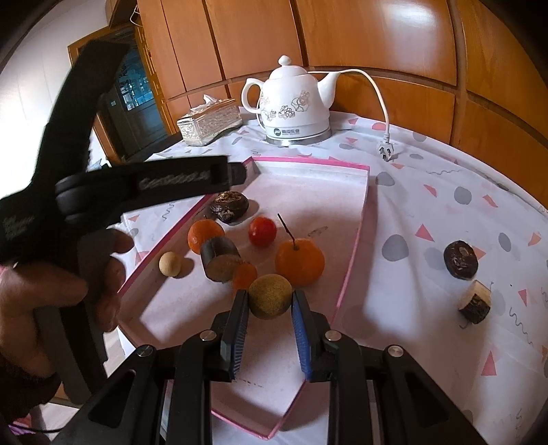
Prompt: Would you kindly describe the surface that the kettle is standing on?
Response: It is standing on a table with a white covering patterned with small coloured shapes.

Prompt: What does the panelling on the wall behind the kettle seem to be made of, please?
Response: It seems to be made of wood.

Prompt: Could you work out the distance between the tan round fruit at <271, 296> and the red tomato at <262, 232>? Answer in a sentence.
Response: The distance is about 10.3 cm.

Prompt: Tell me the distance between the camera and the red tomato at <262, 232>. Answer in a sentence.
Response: I'd say 20.8 cm.

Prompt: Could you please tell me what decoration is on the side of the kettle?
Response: A floral design

